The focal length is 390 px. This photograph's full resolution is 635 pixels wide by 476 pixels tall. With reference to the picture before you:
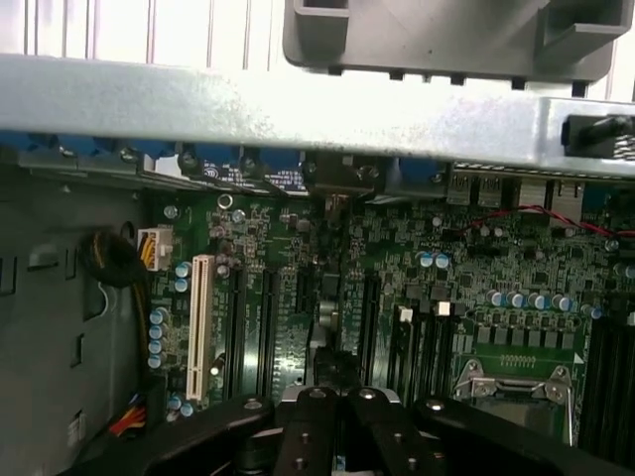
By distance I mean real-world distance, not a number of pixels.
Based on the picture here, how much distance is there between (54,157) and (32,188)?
0.098 ft

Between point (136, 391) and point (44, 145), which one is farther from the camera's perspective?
point (136, 391)

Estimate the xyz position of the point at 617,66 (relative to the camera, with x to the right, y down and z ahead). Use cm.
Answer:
(19.5, -11.4, 25.1)

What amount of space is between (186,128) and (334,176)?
0.055 metres

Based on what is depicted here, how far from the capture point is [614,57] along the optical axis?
250 mm

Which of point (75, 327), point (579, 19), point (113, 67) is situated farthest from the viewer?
point (579, 19)

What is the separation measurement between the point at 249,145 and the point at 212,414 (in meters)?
0.065

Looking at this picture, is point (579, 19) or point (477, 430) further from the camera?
point (579, 19)

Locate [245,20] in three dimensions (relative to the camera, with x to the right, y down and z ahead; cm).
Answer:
(-4.6, -14.4, 25.0)

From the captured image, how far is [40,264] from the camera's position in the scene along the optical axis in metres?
0.155

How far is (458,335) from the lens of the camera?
9.51 inches

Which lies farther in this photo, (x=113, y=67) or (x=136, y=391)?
(x=136, y=391)

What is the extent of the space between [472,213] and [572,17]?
0.432 feet

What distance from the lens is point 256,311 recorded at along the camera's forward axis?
242 millimetres

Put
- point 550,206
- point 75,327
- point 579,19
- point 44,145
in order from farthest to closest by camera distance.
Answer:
point 579,19 > point 550,206 > point 75,327 > point 44,145

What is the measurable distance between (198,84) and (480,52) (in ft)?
0.735

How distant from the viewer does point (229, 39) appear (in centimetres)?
25.1

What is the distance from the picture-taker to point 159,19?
0.821 ft

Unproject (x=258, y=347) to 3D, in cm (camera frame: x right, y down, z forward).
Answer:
(-3.6, 6.5, 24.2)

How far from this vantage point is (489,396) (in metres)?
0.242

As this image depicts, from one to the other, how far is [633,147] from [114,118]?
0.117 metres

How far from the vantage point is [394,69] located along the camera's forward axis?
24.9 centimetres

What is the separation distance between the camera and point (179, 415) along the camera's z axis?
0.240 m
